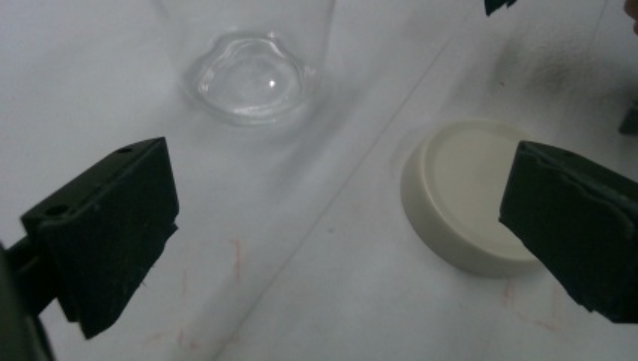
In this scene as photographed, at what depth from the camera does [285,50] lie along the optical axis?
0.708 ft

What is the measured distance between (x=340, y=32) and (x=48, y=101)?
0.600ft

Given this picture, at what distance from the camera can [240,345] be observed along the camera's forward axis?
13.1cm

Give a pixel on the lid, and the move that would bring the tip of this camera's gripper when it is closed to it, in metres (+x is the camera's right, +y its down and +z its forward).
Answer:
(470,197), offset (0.067, 0.013, 0.046)

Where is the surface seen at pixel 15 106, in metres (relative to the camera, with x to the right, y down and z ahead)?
(-0.163, -0.040, 0.174)

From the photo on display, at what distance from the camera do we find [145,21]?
21.6 cm

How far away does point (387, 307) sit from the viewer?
0.472 ft

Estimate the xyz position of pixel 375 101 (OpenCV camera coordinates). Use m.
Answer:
(0.035, -0.049, 0.202)

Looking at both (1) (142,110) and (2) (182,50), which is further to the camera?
(2) (182,50)

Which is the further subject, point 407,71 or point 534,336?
point 407,71

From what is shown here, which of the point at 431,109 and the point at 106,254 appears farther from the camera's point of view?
the point at 431,109

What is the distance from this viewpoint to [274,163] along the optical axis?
174 millimetres

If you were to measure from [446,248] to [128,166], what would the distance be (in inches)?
5.30

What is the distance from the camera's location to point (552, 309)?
0.15 m

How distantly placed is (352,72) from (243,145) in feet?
0.29

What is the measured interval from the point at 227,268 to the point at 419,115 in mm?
141

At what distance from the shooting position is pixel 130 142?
0.562ft

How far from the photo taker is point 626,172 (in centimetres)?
19.7
